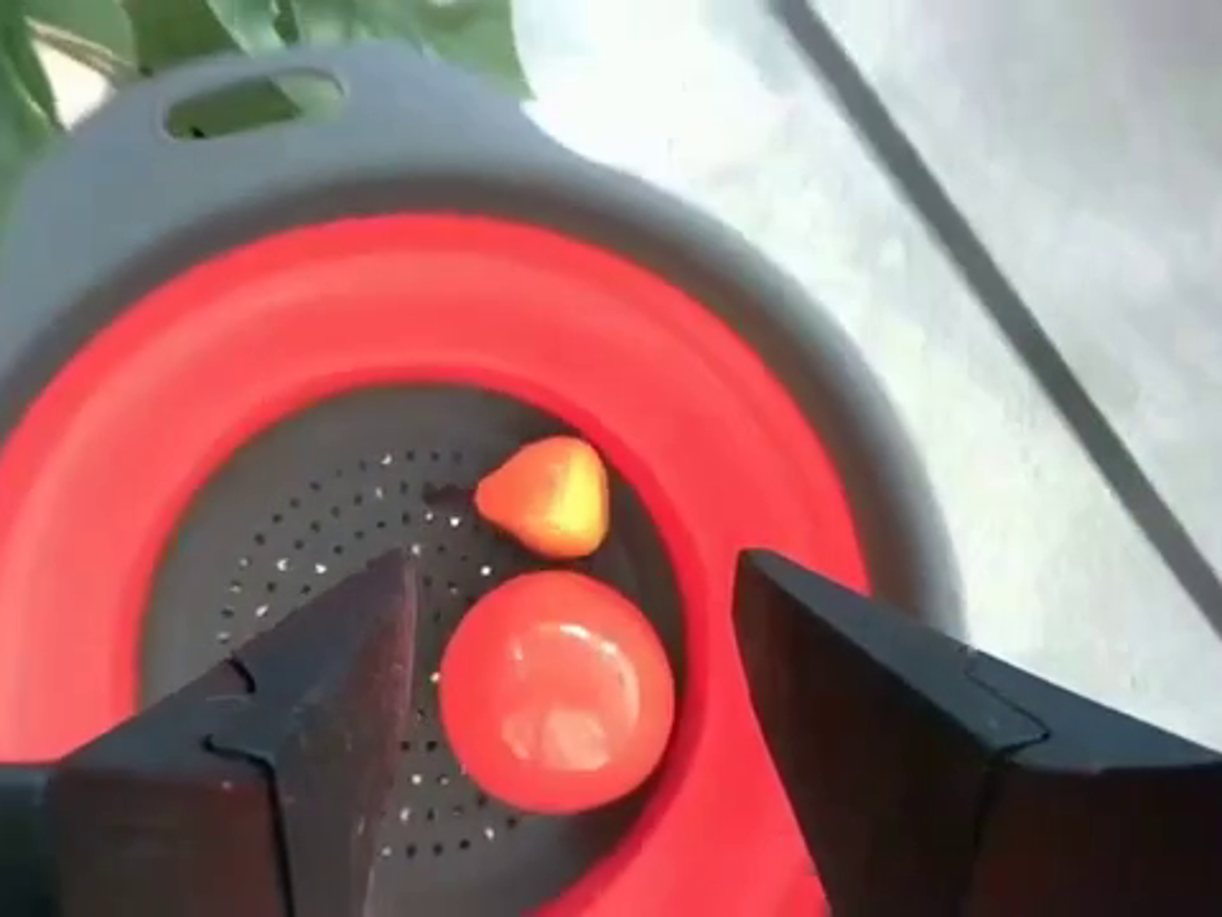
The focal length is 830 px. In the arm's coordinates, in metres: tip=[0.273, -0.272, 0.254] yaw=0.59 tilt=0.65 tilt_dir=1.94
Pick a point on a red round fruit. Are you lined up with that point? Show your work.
Red round fruit: at (558, 689)
Spot straight below the gripper: (506, 632)
Error right in the picture: about 0.011 m
Error up in the picture: about -0.012 m
Picture right, in the arm's axes = (cos(yaw), sin(yaw)) = (cos(0.59), sin(0.59)) = (0.831, 0.556)
Picture up, in the arm's axes = (-sin(yaw), cos(yaw)) = (-0.556, 0.831)
Move = error right * picture right + error up * picture up = 0.011 * (0.831, 0.556) + (-0.012) * (-0.556, 0.831) = (0.016, -0.004) m
New position = tip + move = (0.273, -0.272) + (0.016, -0.004) = (0.289, -0.276) m
Distance to move = sqrt(0.016^2 + (-0.004)^2) = 0.016 m
Lined up (within 0.02 m)? 0.016 < 0.02, so yes
